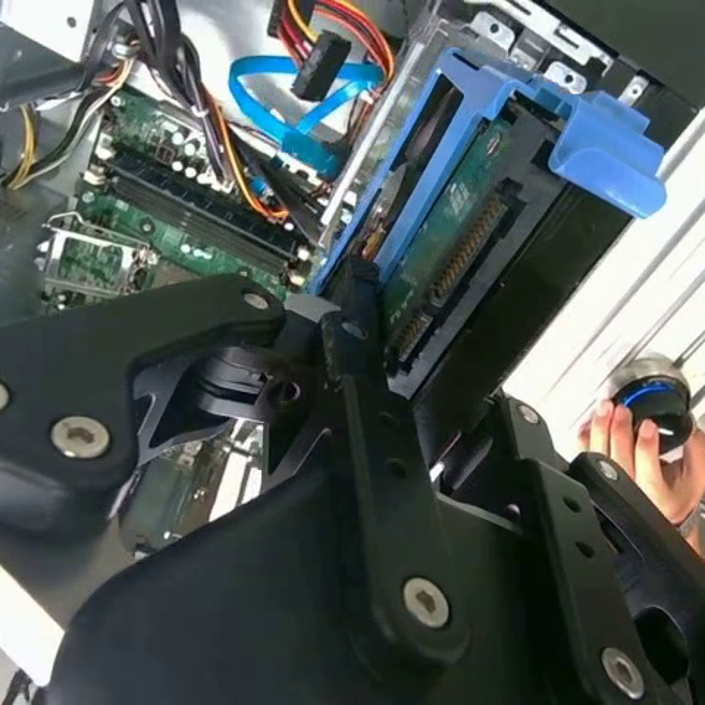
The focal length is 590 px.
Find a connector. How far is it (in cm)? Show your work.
Location: (316, 77)
Endpoints: (304, 99), (338, 35)
Size in pixels = √((338 − 304)² + (99 − 35)²) = 72 px
True size ≈ 2.4 cm
Distance from the camera = focal length × true size ÷ size in pixels = 590 × 2.4 ÷ 72 = 19.7 cm
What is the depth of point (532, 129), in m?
0.107
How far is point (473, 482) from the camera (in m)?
0.119
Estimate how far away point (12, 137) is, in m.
0.390
